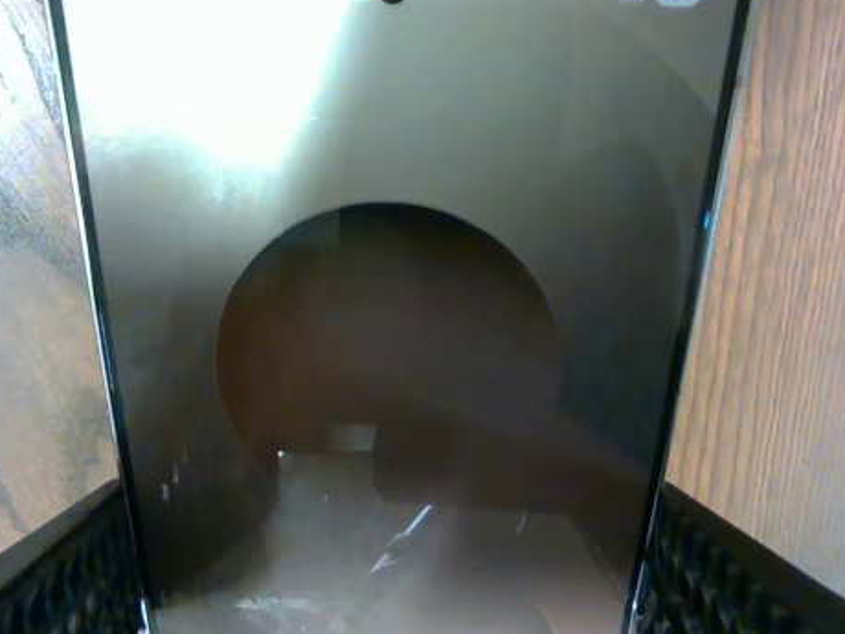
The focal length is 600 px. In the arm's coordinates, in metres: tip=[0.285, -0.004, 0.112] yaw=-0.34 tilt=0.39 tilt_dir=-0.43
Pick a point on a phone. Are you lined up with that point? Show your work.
Phone: at (395, 155)
Where the gripper would land: (397, 515)
Error right in the picture ≈ 0.000 m
Error up in the picture ≈ 0.057 m
Picture right, in the arm's axes = (cos(yaw), sin(yaw)) = (cos(-0.34), sin(-0.34)) = (0.943, -0.333)
Picture up, in the arm's axes = (-sin(yaw), cos(yaw)) = (0.333, 0.943)
Move = error right · picture right + error up · picture up = 0.000 · (0.943, -0.333) + 0.057 · (0.333, 0.943) = (0.019, 0.054) m
Goal = tip + move = (0.285, -0.004) + (0.019, 0.054) = (0.304, 0.050) m
Distance to move = √(0.019² + 0.054²) = 0.057 m
Lined up (within 0.02 m)? 0.057 ≥ 0.02, so no
